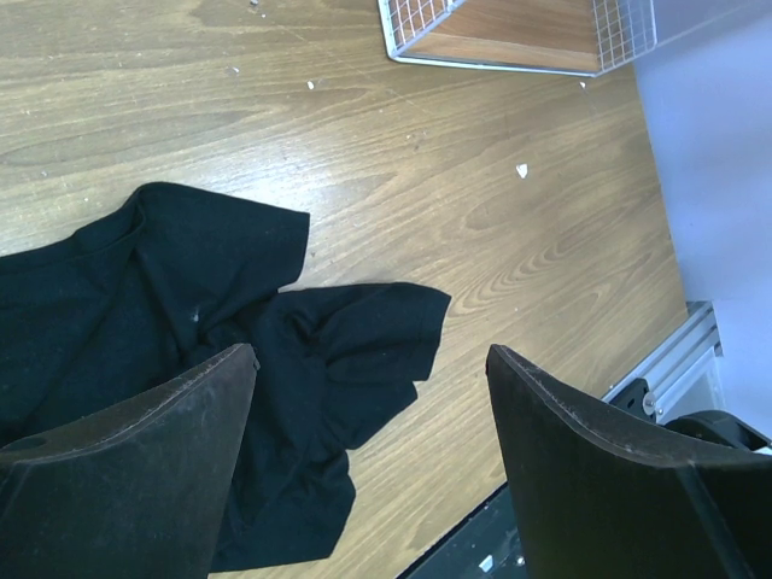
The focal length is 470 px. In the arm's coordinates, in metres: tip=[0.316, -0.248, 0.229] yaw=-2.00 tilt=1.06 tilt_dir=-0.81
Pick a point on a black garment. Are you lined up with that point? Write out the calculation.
Black garment: at (113, 308)
Spot straight below the gripper: (213, 340)
Error right in the picture ≈ -0.061 m
Error up in the picture ≈ 0.020 m
Picture right, in the arm's axes = (cos(yaw), sin(yaw)) = (cos(-2.00), sin(-2.00)) = (-0.416, -0.909)
Picture up, in the arm's axes = (-sin(yaw), cos(yaw)) = (0.909, -0.416)
Move = error right × picture right + error up × picture up = -0.061 × (-0.416, -0.909) + 0.020 × (0.909, -0.416) = (0.044, 0.047) m
Goal = tip + move = (0.316, -0.248) + (0.044, 0.047) = (0.360, -0.201) m
Length of the move = √(0.044² + 0.047²) = 0.064 m
Lined up (within 0.02 m)? 0.064 ≥ 0.02, so no
